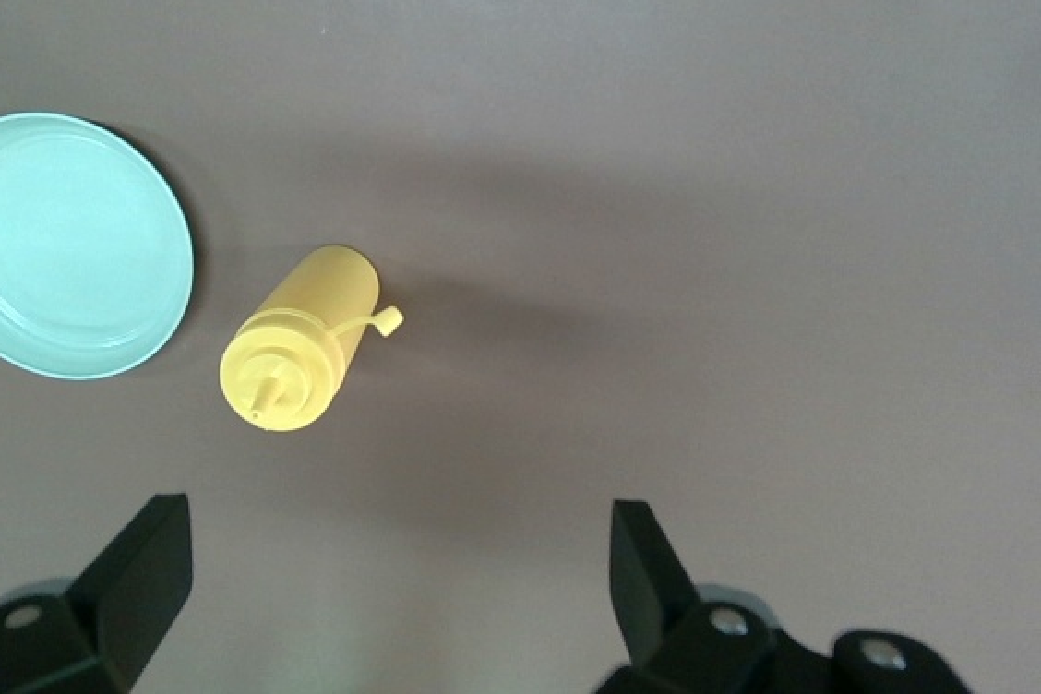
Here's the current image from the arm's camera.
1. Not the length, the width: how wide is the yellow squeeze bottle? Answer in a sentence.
I'd put it at 60 millimeters.
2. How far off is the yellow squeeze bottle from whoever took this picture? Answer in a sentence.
That's 369 millimeters.
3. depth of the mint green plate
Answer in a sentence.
That's 528 millimeters.
